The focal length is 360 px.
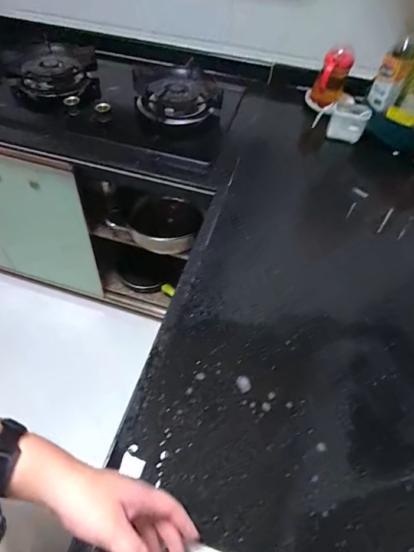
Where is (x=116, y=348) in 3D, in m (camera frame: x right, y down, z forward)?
(-0.395, 0.312, 1.561)

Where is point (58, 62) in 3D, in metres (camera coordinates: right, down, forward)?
(-0.456, -0.652, 1.069)

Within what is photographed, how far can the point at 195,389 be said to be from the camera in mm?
580

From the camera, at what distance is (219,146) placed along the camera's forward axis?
3.692 feet

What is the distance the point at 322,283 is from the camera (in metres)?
1.388

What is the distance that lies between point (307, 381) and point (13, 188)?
3.310 ft

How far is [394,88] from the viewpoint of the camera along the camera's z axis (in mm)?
956

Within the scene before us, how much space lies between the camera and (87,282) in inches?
59.46

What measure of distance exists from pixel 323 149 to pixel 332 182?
12.7cm

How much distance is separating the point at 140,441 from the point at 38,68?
1.079 meters

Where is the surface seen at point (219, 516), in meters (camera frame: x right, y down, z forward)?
(0.016, 0.313, 0.485)

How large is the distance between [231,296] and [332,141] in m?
0.666

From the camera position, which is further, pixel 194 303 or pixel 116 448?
pixel 194 303

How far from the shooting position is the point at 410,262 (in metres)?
1.239

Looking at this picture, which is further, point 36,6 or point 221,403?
point 36,6

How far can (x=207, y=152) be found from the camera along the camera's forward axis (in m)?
1.120

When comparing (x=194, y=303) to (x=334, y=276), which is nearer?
(x=194, y=303)

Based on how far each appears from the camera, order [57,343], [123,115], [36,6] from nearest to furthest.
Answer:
[123,115] → [36,6] → [57,343]

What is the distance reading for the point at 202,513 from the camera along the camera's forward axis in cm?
48.3

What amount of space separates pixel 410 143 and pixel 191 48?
2.435 ft

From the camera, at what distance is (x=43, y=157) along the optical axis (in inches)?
37.02

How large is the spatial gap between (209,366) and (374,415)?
10.24 inches

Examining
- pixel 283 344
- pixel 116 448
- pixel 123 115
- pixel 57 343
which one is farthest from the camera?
pixel 57 343
